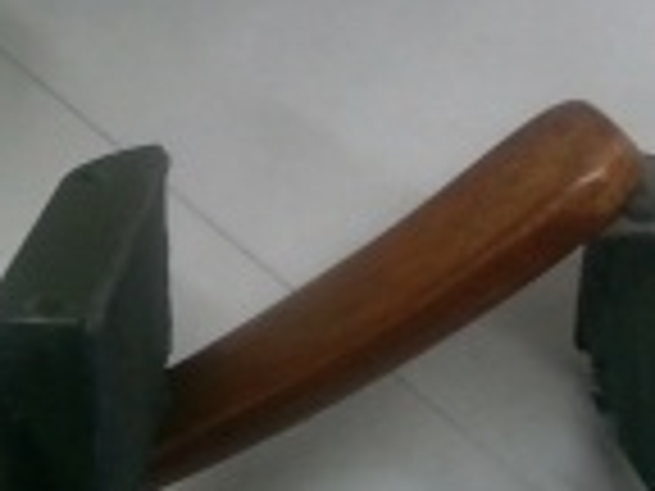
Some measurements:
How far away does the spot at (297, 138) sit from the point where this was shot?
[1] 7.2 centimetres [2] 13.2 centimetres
2
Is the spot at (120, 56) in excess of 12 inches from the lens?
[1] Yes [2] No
2
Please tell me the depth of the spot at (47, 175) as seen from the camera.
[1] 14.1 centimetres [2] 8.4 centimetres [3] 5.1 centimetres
1
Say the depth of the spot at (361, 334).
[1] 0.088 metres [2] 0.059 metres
1
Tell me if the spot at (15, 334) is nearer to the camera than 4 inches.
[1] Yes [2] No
1
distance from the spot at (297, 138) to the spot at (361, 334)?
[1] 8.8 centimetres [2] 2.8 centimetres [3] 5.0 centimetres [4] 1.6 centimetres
3
